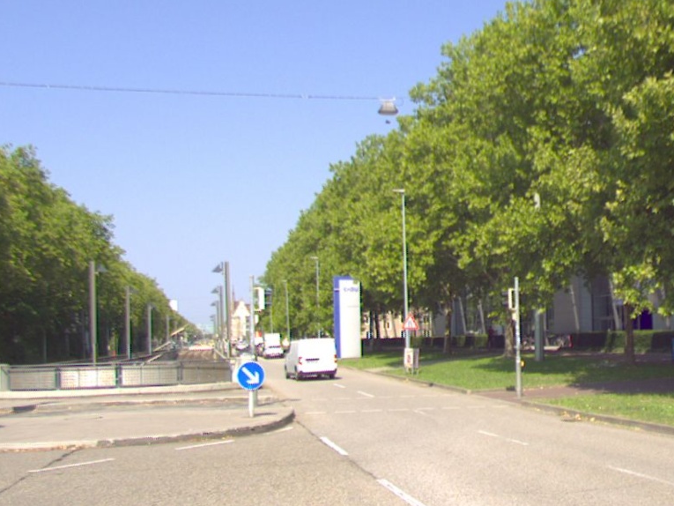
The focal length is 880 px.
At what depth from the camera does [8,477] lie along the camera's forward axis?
41.9 ft

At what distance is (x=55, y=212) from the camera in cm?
7986

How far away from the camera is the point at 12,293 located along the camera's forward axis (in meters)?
86.7

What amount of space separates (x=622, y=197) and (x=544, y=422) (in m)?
6.12

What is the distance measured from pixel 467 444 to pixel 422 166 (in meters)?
31.6

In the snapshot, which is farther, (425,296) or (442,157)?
(425,296)

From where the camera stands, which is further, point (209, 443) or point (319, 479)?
point (209, 443)

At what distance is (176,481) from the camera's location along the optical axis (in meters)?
11.6

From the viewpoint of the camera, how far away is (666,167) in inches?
753

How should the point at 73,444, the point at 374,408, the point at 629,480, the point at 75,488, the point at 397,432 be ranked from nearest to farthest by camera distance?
the point at 629,480, the point at 75,488, the point at 73,444, the point at 397,432, the point at 374,408

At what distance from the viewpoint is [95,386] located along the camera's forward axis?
28.8 m

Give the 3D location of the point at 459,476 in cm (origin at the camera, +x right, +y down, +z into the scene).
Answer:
(159, 282, 1119)

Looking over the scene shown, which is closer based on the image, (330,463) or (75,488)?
(75,488)

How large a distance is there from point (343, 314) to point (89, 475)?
176 ft

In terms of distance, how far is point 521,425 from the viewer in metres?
18.7

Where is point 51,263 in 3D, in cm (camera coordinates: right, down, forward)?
(-2342, 107, 8049)

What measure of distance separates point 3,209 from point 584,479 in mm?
44608

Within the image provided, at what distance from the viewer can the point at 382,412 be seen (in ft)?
76.4

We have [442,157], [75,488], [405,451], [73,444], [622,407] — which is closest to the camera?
[75,488]

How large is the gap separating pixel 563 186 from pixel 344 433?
13886mm

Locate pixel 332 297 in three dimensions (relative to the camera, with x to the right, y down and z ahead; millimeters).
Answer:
(-78, 3216, 66042)

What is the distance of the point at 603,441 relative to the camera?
1487cm

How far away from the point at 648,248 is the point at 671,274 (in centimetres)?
88
